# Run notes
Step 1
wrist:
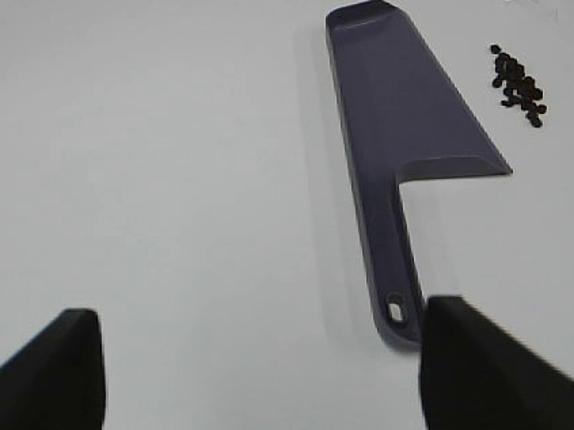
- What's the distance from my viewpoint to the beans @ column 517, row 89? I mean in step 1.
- 556 millimeters
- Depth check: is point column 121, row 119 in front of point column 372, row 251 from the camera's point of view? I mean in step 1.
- No
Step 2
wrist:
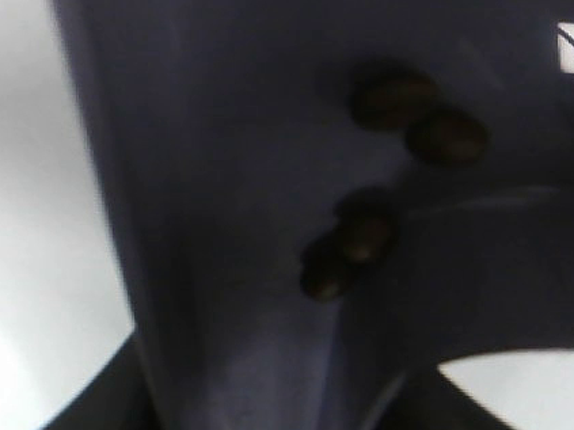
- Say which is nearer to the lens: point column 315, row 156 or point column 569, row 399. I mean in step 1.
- Point column 569, row 399
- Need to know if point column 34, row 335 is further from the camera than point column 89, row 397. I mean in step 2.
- Yes
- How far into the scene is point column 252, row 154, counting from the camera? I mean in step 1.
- 518 millimeters
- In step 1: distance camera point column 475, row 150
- 511 millimeters
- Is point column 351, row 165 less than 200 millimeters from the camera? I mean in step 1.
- No
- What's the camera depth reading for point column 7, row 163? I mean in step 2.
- 130 millimeters
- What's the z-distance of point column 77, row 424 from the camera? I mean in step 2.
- 81 millimeters
